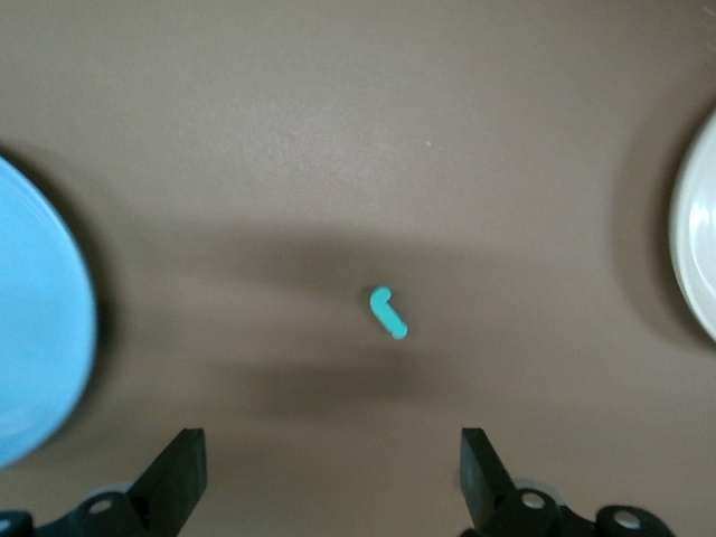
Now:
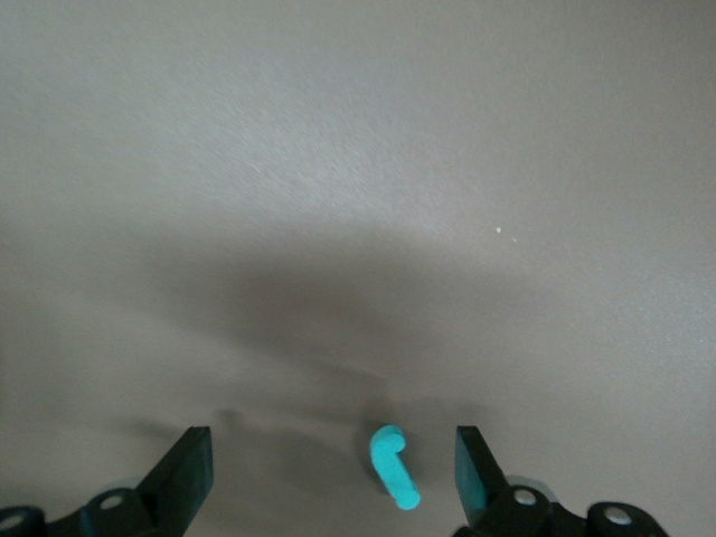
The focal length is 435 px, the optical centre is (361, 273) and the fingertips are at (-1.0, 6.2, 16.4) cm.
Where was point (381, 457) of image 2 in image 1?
[377, 305]
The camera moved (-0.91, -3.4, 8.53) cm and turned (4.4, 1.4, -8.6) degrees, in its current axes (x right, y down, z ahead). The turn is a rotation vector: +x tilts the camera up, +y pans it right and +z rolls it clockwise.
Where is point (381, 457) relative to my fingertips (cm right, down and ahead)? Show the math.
Same point in image 1: (377, 305)
Lens distortion: small
Corrected for the turn = (377, 305) rotated by (-4.4, -1.4, 8.6) degrees = (359, 340)
Disparity in y = 340 - 457 = -117 px
Pixels from centre = 340 - 273 = 67 px
Depth = (focal length * move down - pixels from centre * move ahead) / disparity = (435 * (-3.4) - 67 * 8.53) / (-117) = (-1479 - 571.51) / (-117) = -2050.51 / (-117) = 17.5 cm
Right of the camera = (x - centre x) * depth / focal length = (381 - 361) * 17.5 / 435 = 0.8 cm
Down from the camera = (y - centre y) * depth / focal length = (457 - 273) * 17.5 / 435 = 7.4 cm
From the fingertips = (right, down, depth) - fingertips = (0.8, 7.4, 17.5) - (-1.0, 6.2, 16.4) = (1.8, 1.2, 1.1) cm
Between the fingers? maybe
